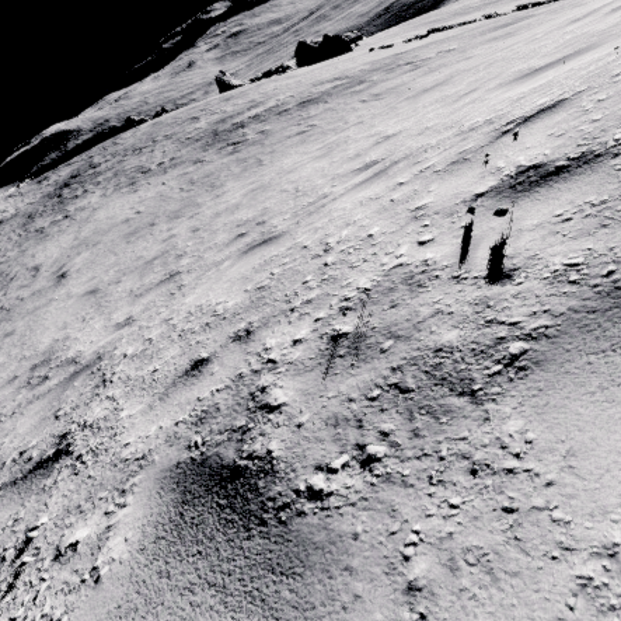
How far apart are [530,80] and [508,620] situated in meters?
5.47

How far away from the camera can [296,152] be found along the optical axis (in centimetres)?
1165

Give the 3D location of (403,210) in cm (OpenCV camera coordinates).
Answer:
(62, -67, 287)

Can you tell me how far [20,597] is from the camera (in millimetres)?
2155

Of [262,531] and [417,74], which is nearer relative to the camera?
[262,531]

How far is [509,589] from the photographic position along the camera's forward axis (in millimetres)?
869

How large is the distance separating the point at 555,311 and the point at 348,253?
1.72 m

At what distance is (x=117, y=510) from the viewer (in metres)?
2.19

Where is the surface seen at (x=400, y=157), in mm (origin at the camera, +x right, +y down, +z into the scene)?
(1062, -1803, 5035)

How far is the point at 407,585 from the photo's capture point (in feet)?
3.33

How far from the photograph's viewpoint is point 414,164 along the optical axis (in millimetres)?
3987

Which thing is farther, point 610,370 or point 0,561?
point 0,561

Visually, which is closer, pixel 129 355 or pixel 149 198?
pixel 129 355

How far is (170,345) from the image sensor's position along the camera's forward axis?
3.92 metres

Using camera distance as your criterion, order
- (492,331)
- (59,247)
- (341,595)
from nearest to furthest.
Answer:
(341,595) < (492,331) < (59,247)

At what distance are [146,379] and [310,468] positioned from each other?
7.81 feet

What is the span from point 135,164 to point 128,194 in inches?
358

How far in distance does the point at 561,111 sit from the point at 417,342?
1.90 m

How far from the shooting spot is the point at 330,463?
1.48 meters

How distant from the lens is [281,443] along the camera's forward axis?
175 cm

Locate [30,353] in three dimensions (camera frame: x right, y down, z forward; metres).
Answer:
(-4.70, 0.68, 8.28)

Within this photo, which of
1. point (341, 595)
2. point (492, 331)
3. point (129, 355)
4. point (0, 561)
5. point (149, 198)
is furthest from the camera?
point (149, 198)

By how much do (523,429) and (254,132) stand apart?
62.9ft
